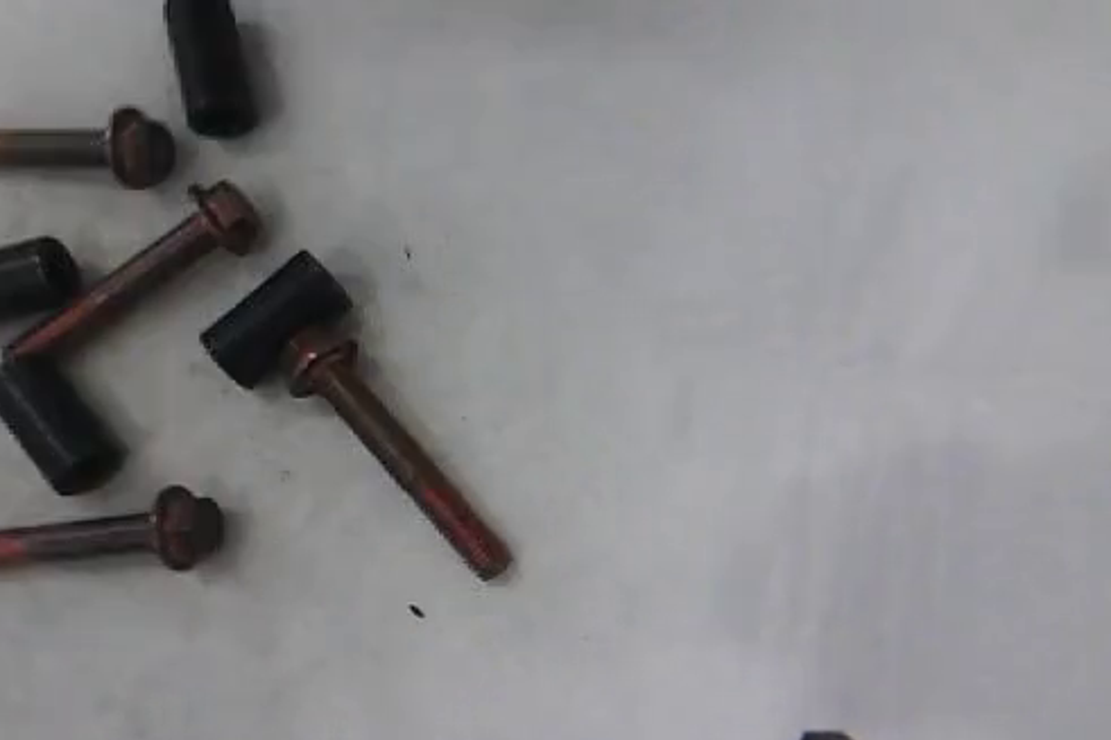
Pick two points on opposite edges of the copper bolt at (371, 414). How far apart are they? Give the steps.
Actual span ≈ 7.2 cm
Endpoints: (293, 338), (508, 548)
Apparent span = sqrt((508 - 293)^2 + (548 - 338)^2) = 301 px
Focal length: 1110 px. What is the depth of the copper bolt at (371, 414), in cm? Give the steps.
Depth = focal length * actual span / apparent span = 1110 * 7.2 / 301 = 26.6 cm
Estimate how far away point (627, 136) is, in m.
0.27
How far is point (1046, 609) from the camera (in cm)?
23.9
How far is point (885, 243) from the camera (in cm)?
25.9
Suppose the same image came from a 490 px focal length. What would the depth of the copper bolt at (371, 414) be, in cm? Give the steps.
Depth = focal length * actual span / apparent span = 490 * 7.2 / 301 = 11.7 cm
